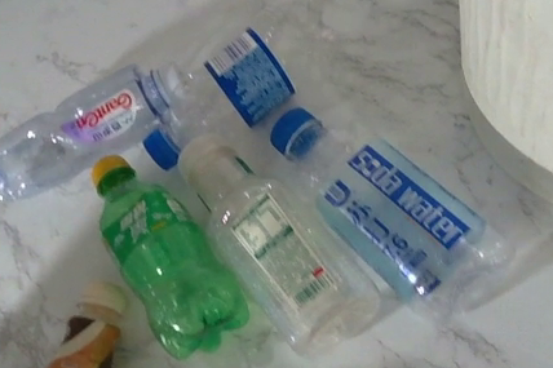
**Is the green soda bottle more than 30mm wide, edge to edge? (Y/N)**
Y

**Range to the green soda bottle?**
About 305mm from the camera.

